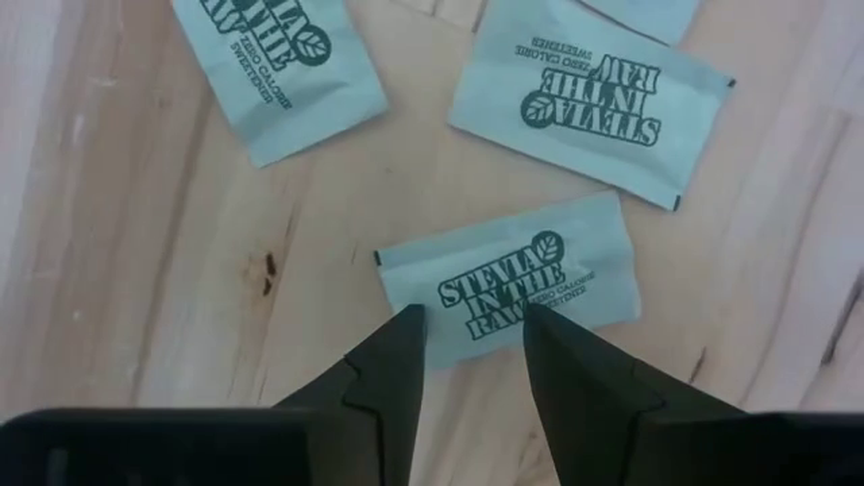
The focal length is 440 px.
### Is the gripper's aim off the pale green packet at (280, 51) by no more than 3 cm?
No.

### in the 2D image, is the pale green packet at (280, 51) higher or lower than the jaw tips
Higher.

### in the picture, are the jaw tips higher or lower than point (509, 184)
Lower.

